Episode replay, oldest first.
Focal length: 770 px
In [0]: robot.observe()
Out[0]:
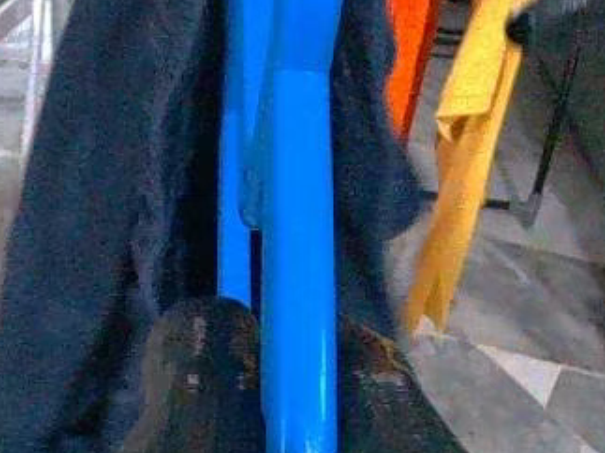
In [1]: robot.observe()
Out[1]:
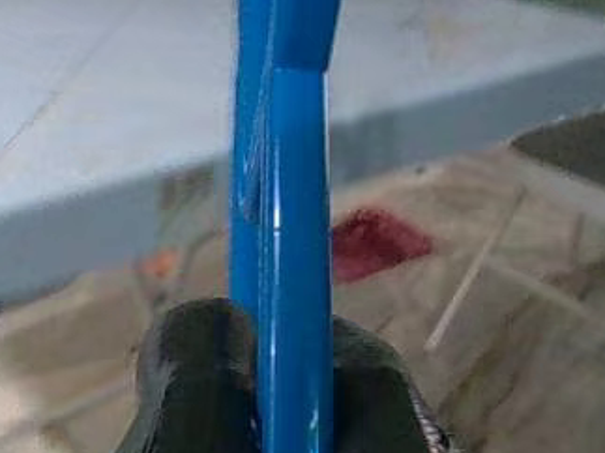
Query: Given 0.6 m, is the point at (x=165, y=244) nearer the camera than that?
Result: Yep
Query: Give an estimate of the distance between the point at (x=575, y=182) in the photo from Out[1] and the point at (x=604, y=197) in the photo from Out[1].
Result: ~0.043 m
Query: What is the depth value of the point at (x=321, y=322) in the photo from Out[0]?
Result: ~0.072 m
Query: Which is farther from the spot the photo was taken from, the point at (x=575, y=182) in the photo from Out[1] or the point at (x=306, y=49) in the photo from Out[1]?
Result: The point at (x=575, y=182) in the photo from Out[1]
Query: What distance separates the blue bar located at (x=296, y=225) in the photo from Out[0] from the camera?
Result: ~0.079 m
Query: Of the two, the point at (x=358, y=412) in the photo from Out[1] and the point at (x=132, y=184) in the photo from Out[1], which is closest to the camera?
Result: The point at (x=358, y=412) in the photo from Out[1]
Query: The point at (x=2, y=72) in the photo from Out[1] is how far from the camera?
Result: ~0.468 m
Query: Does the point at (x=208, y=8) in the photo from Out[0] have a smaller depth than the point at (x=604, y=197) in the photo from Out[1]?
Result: Yep
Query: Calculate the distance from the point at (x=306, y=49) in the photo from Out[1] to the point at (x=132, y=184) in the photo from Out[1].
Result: ~0.281 m
